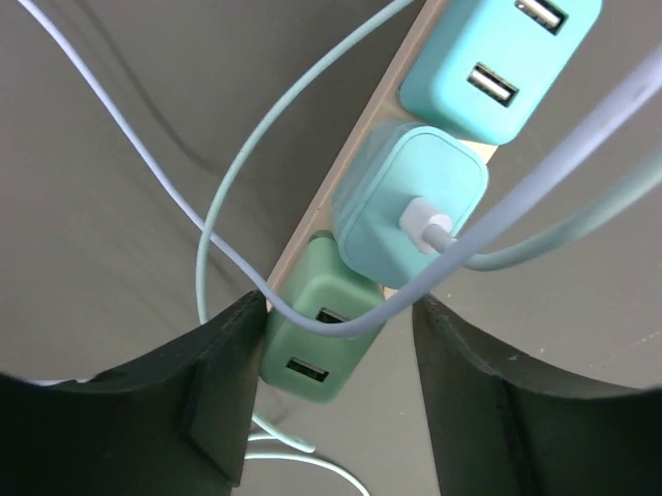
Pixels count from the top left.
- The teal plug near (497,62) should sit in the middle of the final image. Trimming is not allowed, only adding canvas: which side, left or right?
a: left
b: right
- b
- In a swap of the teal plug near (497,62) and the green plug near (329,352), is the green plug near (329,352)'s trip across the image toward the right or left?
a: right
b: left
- a
